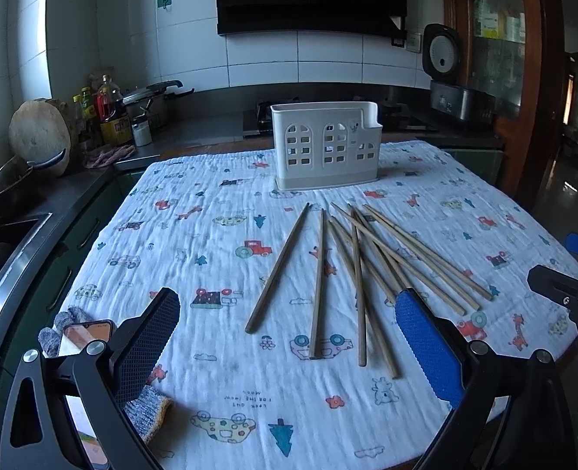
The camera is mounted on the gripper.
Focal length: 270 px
In the actual world, the desk at [207, 369] is how far from pixel [450, 56]?
A: 2219 mm B: 1528 mm
B
In the actual world, the white holder at [325, 145] is how far from pixel [315, 105]?
A: 133 mm B: 84 mm C: 334 mm D: 211 mm
B
In the actual world, pixel [402, 256] is how far from pixel [301, 334]?
A: 163 mm B: 232 mm
A
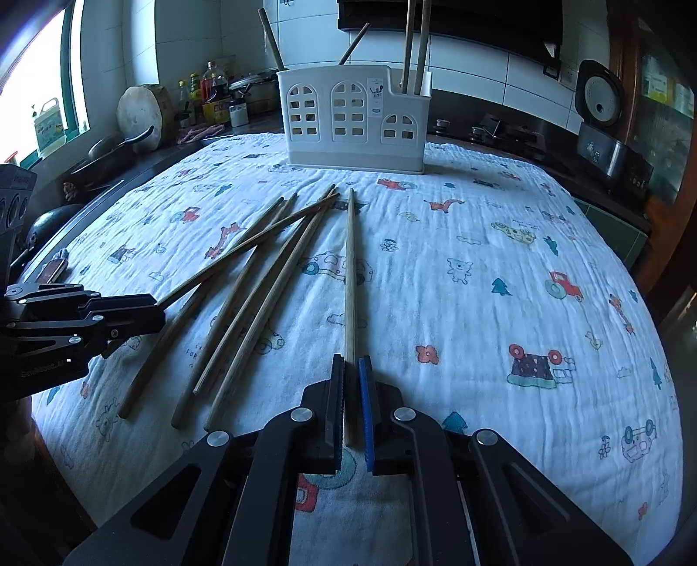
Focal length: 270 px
In the actual world, pixel [282, 87] is how far from pixel [560, 198]?
A: 315 mm B: 451 mm C: 645 mm
B
In the actual world, pixel [431, 237] is how far from the pale chopstick at [349, 270]?
A: 116 mm B: 81 mm
B
In the actual world, pixel [211, 267] is how far from pixel [171, 432]?
A: 228 mm B: 58 mm C: 29 mm D: 115 mm
D
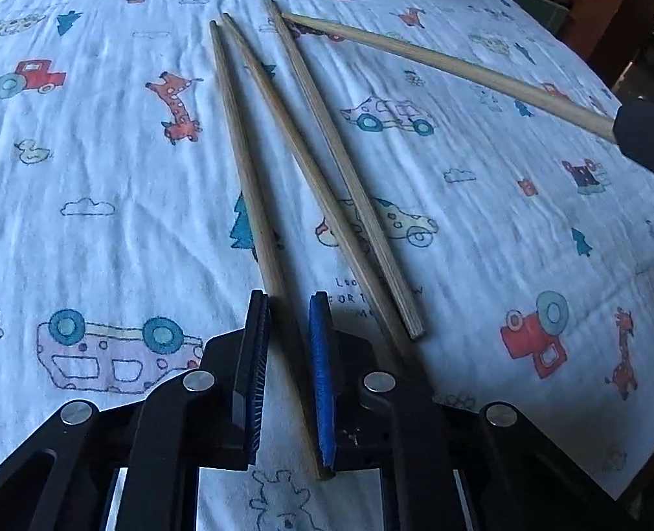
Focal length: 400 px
In the actual world, pixel [371, 2] is how far from the printed cloth at [27, 148]?
A: 167 mm B: 271 mm
B
In the actual world, pixel [272, 450] is how far from pixel [8, 181]?
A: 301 mm B: 69 mm C: 144 mm
C
In the actual world, pixel [331, 88] is how far from pixel [392, 100]?
A: 11 mm B: 20 mm C: 35 mm D: 6 mm
C
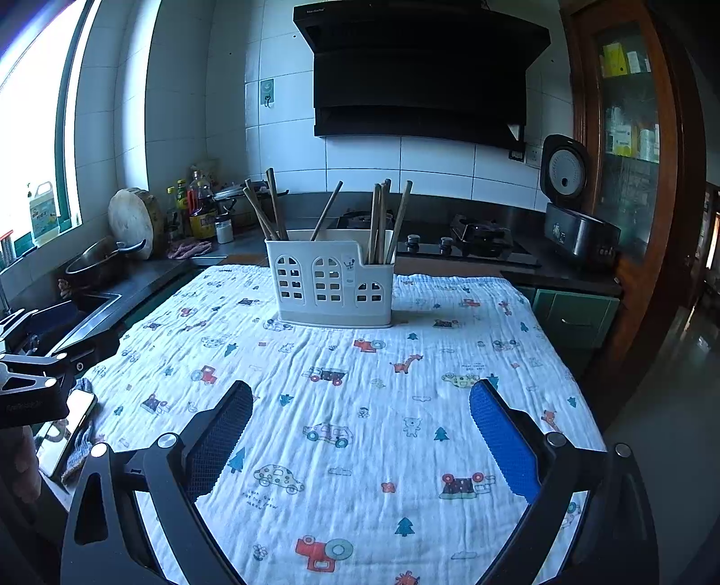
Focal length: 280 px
In the actual world, pixel [483, 500] is how far from the stove at [459, 245]?
A: 824 mm B: 1322 mm C: 514 mm
A
In the actual world, pixel [501, 213] is how far from pixel [392, 322]?
A: 538 mm B: 973 mm C: 1761 mm
B
In the actual world, pixel [189, 258] is how far from pixel [423, 390]?
A: 1575 mm B: 485 mm C: 874 mm
C
